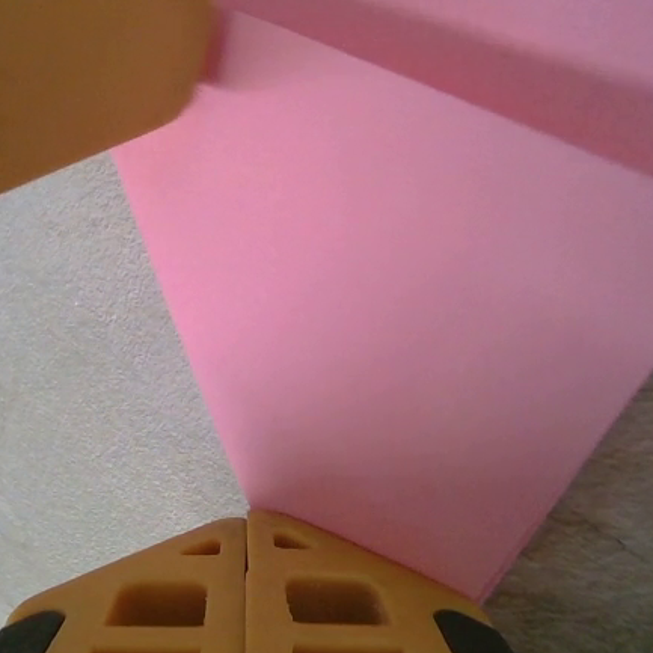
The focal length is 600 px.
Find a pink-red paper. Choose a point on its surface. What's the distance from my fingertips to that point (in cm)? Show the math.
Where the fingertips would meet: pixel (251, 542), depth ≈ 9.4 cm
Pink-red paper: pixel (426, 290), depth ≈ 7.0 cm
Ahead = object depth − fingertip depth = 7.0 − 9.4 = -2.4 cm
Right of the fingertips ≈ 2.0 cm
Down from the fingertips ≈ -3.8 cm
Straight-line distance = √(ahead² + right² + down²) = √((-2.4)² + 2.0² + (-3.8)²) = 4.9 cm
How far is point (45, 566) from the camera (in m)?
0.139
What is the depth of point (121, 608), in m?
0.068
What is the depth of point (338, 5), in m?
0.070
